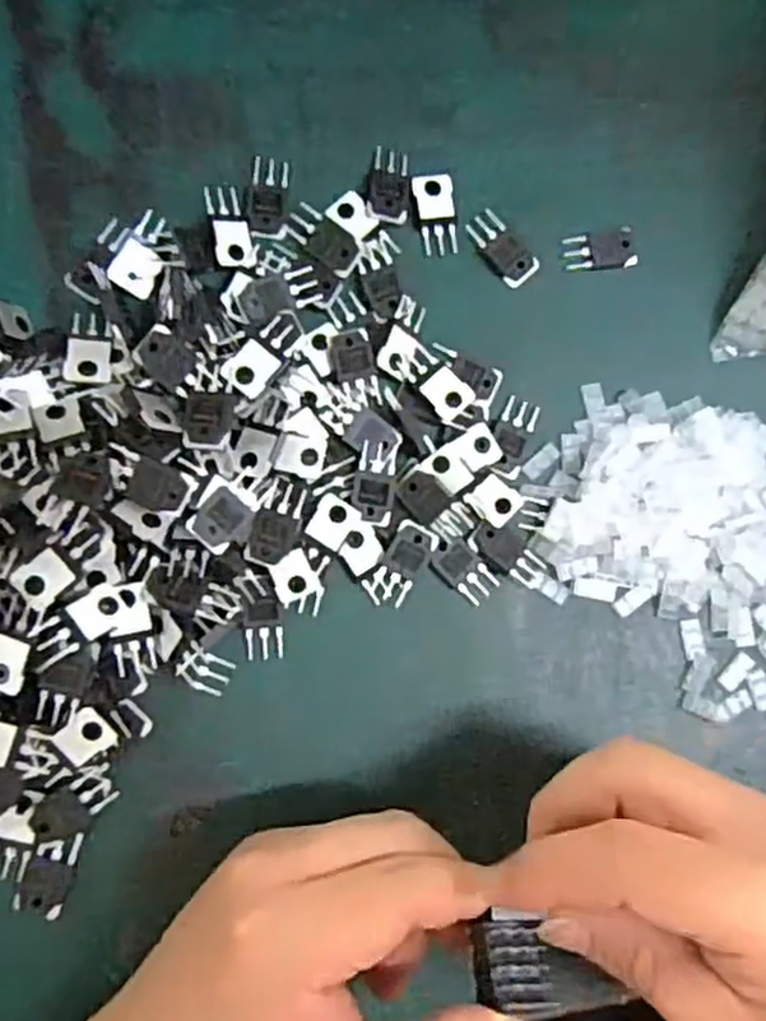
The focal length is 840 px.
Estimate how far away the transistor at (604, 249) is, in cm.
33.7
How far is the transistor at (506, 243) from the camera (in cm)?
33.2
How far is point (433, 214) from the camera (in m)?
0.33
